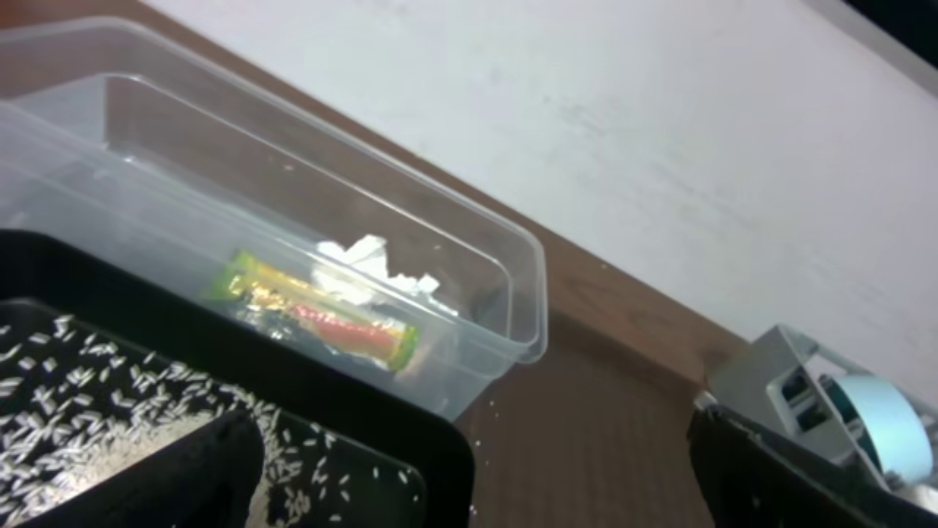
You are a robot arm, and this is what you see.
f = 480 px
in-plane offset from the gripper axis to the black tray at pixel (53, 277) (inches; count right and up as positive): [-8.6, -1.6]
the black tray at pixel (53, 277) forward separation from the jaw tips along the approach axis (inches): 5.7
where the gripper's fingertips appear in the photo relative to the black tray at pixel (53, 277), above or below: below
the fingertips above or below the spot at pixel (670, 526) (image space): above
